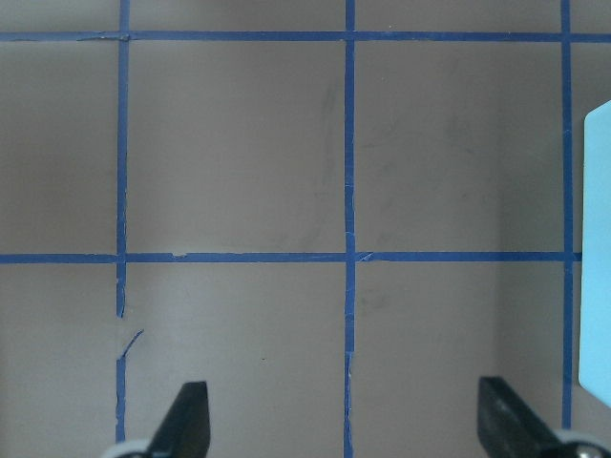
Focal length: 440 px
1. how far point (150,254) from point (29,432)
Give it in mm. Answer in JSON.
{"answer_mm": 234}
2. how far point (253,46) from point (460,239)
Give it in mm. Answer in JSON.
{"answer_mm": 307}
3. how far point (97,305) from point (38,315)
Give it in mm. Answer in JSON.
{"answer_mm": 65}
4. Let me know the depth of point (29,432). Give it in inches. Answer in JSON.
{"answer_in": 18.6}
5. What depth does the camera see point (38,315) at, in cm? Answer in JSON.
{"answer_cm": 47.3}
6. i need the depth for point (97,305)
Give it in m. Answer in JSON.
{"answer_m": 0.474}
